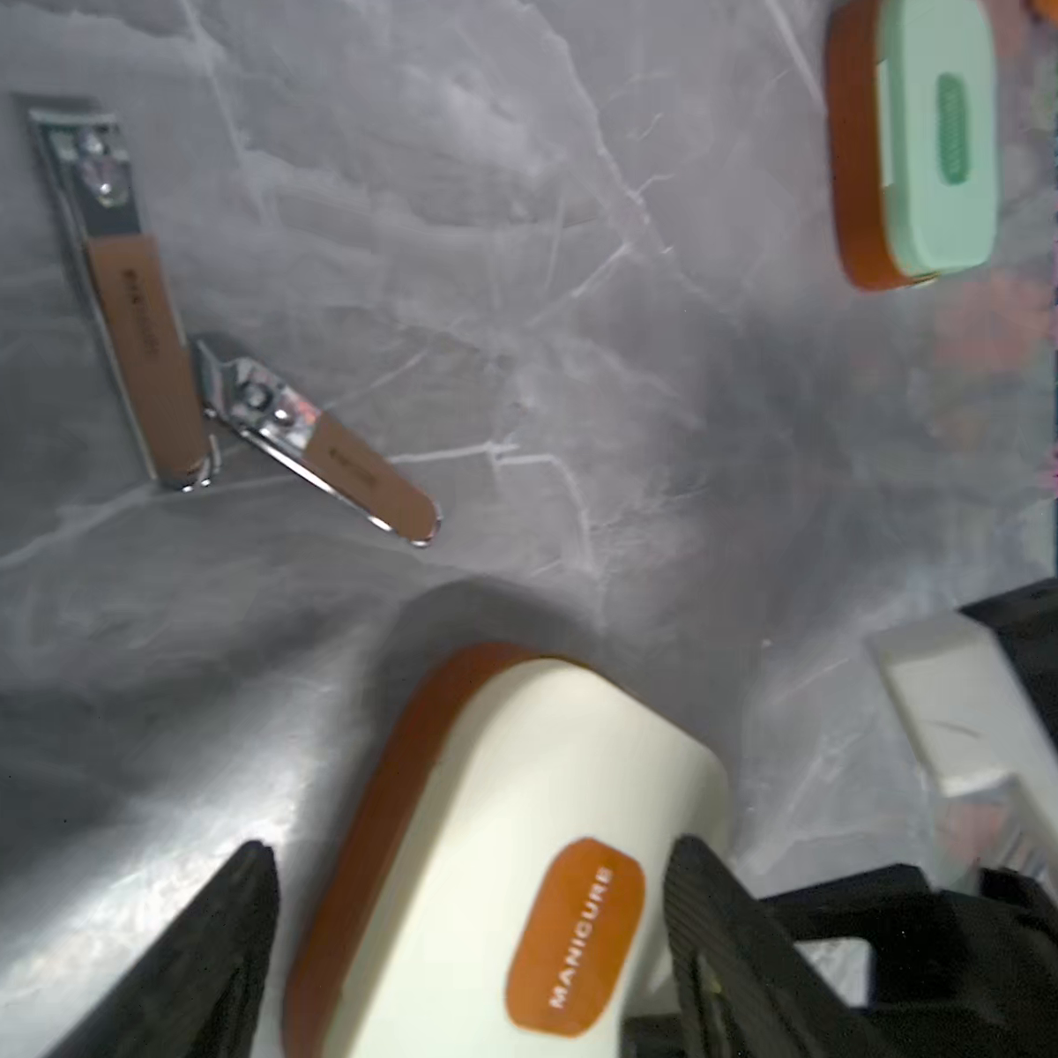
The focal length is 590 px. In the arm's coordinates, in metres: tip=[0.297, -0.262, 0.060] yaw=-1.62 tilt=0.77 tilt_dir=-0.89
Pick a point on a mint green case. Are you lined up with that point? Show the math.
Mint green case: pixel (934, 137)
Spot straight below the gripper: (393, 799)
Error right in the image ≈ 0.238 m
Error up in the image ≈ 0.206 m
Image right, in the arm's axes = (cos(yaw), sin(yaw)) = (cos(-1.62), sin(-1.62)) = (-0.049, -0.999)
Image up, in the arm's axes = (-sin(yaw), cos(yaw)) = (0.999, -0.049)
Move = error right × image right + error up × image up = 0.238 × (-0.049, -0.999) + 0.206 × (0.999, -0.049) = (0.194, -0.248) m
Target = tip + move = (0.297, -0.262) + (0.194, -0.248) = (0.491, -0.510) m
Length of the move = √(0.194² + (-0.248)²) = 0.315 m
Lined up (within 0.02 m)? 0.315 ≥ 0.02, so no
